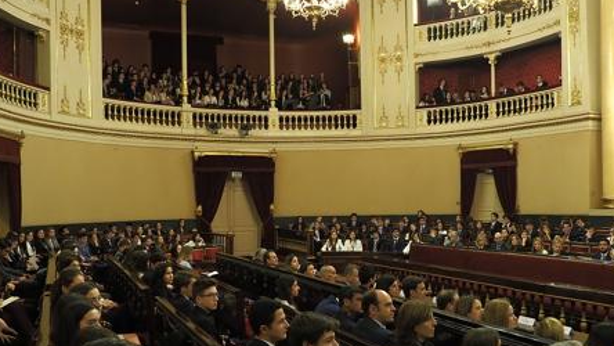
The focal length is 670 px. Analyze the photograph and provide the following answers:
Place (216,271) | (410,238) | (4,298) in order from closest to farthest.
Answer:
(4,298), (216,271), (410,238)

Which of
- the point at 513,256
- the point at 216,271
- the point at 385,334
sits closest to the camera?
the point at 385,334

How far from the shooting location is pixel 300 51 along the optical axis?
868 inches

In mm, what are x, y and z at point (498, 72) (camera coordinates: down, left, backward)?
(-2782, -5318, -18648)

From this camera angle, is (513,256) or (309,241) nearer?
(513,256)

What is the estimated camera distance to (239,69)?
1961 cm

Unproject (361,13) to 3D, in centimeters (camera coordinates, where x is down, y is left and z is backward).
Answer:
(-428, -147, -1809)

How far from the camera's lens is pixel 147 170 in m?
16.2

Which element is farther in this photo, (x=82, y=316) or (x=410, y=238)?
(x=410, y=238)

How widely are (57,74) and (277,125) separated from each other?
5799 millimetres

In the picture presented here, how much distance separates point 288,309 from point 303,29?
56.5ft

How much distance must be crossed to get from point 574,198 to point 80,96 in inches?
433

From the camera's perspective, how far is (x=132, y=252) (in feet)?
29.8

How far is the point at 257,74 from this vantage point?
21696 millimetres

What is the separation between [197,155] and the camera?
16768mm

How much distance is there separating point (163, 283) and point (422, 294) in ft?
7.37

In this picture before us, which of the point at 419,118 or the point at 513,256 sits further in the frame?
the point at 419,118

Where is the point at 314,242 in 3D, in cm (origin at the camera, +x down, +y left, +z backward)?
(157, -17, -1511)

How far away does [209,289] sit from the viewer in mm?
5018

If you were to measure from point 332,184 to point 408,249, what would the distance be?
5.55m

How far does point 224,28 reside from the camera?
69.1 ft

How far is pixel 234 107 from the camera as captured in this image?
1777 cm

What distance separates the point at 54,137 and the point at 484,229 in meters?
9.58
